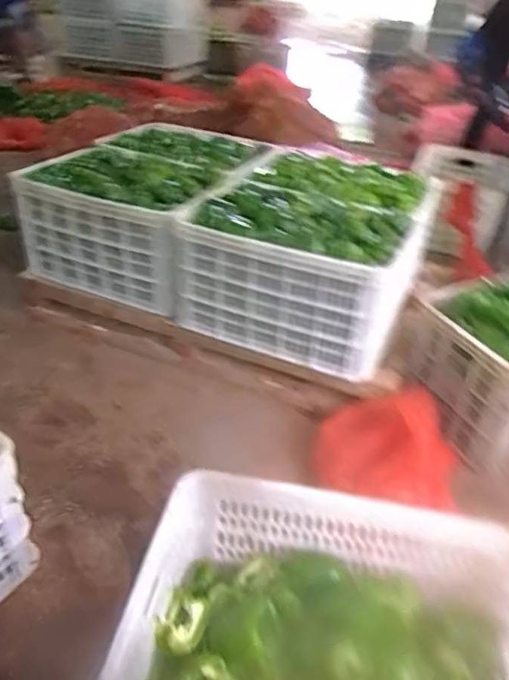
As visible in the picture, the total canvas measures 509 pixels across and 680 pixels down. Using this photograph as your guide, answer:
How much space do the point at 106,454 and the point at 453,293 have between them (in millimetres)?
881

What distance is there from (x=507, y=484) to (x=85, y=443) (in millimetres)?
994

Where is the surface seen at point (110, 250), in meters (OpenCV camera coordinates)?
(-0.357, -0.222, 1.380)

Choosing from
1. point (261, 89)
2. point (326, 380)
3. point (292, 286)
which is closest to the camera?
point (292, 286)

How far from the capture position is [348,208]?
4.480 ft

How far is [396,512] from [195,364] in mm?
735

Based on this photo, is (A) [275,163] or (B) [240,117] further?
(B) [240,117]

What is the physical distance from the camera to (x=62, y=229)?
4.541 feet

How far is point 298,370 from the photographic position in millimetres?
1325

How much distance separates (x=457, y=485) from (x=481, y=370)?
35.4 cm

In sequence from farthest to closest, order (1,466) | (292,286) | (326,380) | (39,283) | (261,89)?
(261,89), (39,283), (326,380), (292,286), (1,466)

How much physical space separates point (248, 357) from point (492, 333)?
55.1cm

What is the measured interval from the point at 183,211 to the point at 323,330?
0.423 meters

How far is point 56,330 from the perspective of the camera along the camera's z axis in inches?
60.97

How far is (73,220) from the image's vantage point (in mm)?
1351

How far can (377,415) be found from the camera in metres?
1.204

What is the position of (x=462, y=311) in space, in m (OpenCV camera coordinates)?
(0.474, -0.065, 1.274)

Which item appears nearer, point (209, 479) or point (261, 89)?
point (209, 479)

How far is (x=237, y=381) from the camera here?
138.8 cm

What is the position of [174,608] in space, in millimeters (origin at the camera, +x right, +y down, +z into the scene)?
(-116, 389, 815)

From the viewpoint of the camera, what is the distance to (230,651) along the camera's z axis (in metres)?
0.747

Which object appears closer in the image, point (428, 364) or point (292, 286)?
point (292, 286)

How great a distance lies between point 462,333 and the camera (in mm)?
1213
